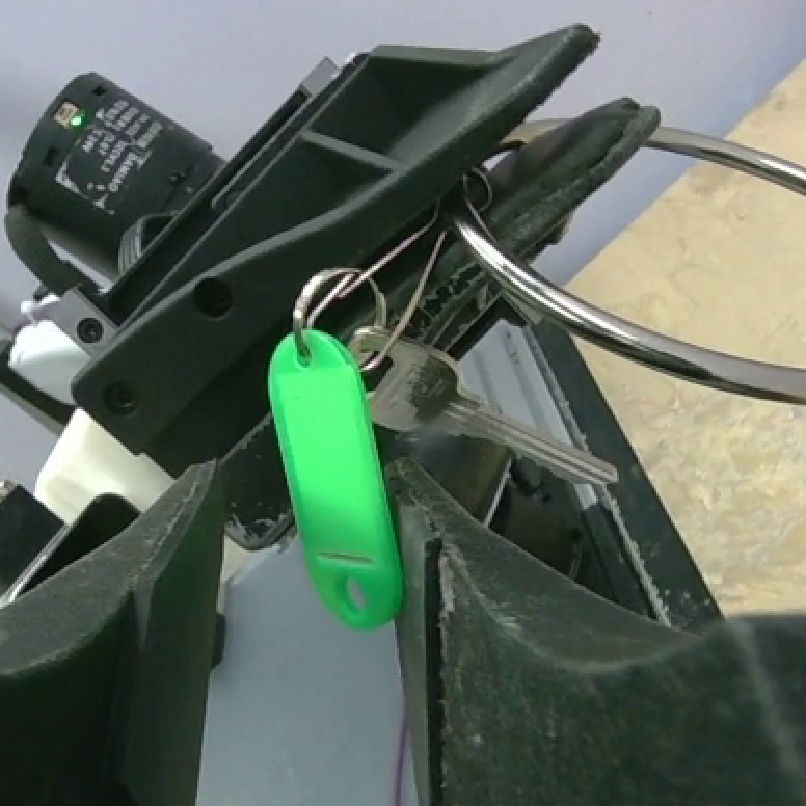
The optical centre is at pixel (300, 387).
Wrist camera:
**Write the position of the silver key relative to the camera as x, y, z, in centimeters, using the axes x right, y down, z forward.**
(2.3, 0.2, 15.6)

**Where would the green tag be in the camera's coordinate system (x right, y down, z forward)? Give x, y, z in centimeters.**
(0.3, 0.1, 12.6)

